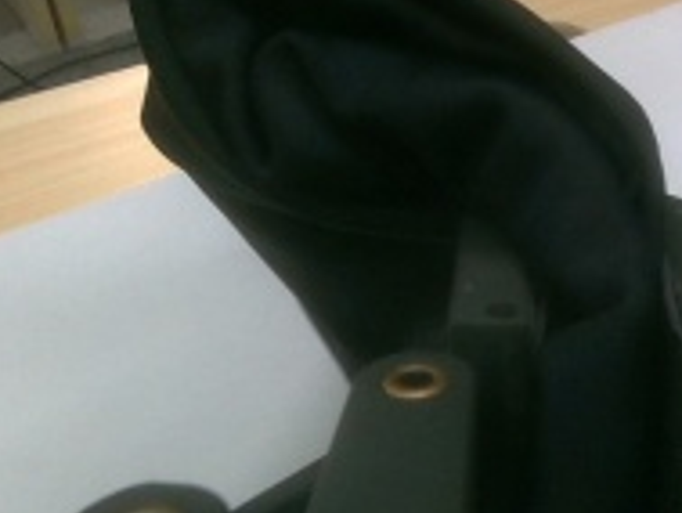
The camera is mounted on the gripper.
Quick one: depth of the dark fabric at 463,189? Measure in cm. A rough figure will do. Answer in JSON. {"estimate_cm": 11}
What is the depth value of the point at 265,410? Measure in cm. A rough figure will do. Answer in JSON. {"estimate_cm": 25}
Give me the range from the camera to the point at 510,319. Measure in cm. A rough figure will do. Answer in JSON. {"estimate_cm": 8}
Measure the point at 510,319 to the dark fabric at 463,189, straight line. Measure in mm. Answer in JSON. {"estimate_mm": 32}
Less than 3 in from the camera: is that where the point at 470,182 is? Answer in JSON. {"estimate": false}
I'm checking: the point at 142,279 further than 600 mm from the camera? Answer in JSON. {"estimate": false}
